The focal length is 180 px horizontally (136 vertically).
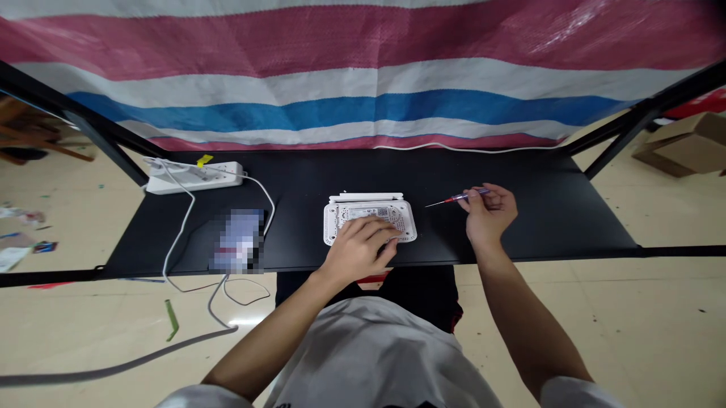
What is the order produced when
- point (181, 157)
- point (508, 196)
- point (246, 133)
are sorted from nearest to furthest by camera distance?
point (508, 196), point (246, 133), point (181, 157)

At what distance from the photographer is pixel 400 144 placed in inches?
19.49

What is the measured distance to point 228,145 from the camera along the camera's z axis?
1.552 ft

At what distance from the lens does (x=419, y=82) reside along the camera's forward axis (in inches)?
12.30

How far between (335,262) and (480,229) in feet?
0.879

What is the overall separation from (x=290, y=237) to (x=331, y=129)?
339 millimetres

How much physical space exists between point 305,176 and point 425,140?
34.4cm

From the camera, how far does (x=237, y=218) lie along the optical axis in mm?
405

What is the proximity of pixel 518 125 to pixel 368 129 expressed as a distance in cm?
34.5

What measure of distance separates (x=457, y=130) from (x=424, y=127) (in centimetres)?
8.0

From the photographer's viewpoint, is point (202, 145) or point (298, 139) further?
point (202, 145)

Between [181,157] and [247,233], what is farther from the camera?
[181,157]

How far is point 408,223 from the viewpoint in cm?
36.2

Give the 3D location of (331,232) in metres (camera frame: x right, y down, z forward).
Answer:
(-0.069, 0.073, 0.350)

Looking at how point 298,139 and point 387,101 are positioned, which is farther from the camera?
point 298,139

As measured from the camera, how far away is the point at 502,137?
47.5 cm

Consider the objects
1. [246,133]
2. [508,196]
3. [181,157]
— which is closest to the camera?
[508,196]

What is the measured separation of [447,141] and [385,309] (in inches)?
22.54

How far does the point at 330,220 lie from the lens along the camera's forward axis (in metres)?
0.362

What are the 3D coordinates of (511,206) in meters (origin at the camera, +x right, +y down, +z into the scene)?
(0.261, 0.005, 0.326)

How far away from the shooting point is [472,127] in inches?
16.78

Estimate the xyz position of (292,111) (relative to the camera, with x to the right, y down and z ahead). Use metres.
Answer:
(-0.141, -0.234, 0.341)

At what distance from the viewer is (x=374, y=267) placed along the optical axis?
0.894 ft
